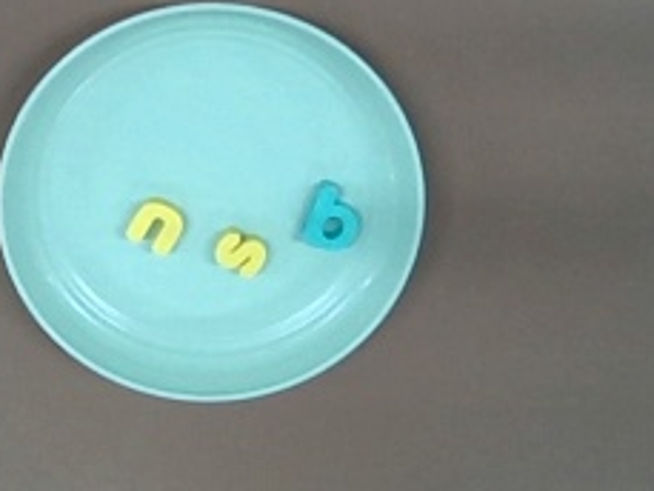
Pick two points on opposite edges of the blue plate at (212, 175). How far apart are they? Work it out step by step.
Physical size ≈ 19.3 cm
Edge pixels: (211, 4), (211, 398)
Apparent size = 398 − 4 = 394 px
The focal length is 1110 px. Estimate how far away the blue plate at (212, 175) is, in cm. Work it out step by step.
Distance from the camera = focal length × physical size / apparent size = 1110 × 19.3 / 394 = 54.4 cm
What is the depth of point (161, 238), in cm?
53.2
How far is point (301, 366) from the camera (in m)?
0.538
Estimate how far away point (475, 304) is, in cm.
55.3
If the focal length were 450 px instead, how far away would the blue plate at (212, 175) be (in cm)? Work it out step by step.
Distance from the camera = focal length × physical size / apparent size = 450 × 19.3 / 394 = 22.0 cm
